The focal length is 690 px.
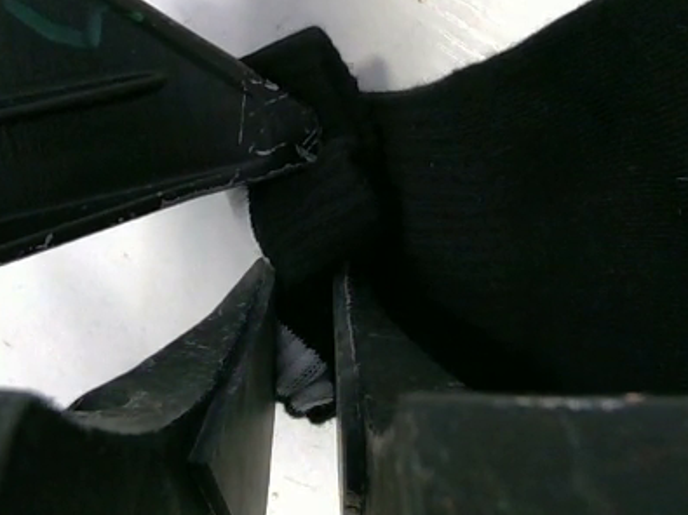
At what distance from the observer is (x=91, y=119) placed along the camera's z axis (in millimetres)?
122

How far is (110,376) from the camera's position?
0.737 feet

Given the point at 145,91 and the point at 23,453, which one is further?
the point at 145,91

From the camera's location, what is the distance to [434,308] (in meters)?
0.141

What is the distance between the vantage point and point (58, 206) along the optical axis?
12.3 centimetres

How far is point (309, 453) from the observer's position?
0.175 metres

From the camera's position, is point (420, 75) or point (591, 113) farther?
point (420, 75)

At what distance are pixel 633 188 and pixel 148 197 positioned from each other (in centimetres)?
8.6

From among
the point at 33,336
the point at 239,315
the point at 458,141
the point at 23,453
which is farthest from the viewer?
the point at 33,336

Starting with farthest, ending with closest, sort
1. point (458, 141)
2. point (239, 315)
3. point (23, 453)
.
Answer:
point (458, 141), point (239, 315), point (23, 453)

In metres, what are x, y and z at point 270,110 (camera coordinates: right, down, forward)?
(-0.015, -0.030, 0.137)

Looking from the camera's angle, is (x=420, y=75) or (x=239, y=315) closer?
(x=239, y=315)

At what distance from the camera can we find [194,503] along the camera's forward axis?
0.062 m

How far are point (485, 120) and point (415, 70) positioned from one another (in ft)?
0.082

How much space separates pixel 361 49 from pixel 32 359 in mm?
179

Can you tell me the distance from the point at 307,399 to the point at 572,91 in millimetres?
85

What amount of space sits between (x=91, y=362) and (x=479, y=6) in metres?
0.171

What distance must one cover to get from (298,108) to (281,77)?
0.40 inches

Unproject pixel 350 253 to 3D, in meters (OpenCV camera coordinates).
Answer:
(0.001, -0.001, 0.139)

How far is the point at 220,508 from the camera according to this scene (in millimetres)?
75

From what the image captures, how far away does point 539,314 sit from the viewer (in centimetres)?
12.6

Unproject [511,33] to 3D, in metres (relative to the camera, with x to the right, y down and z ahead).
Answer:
(0.032, -0.043, 0.130)

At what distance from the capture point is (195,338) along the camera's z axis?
0.099 meters
